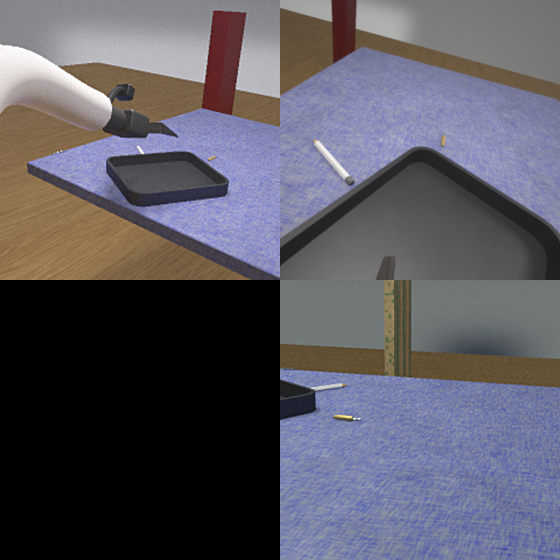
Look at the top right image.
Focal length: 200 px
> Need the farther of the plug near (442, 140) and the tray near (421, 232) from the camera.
plug
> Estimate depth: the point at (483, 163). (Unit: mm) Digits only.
336
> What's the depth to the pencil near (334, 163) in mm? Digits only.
249
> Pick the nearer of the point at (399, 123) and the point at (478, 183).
point at (478, 183)
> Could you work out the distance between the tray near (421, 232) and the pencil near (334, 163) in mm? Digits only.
137
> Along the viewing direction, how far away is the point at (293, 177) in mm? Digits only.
228
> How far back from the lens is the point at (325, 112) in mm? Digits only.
346
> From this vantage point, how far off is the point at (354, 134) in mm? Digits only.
315
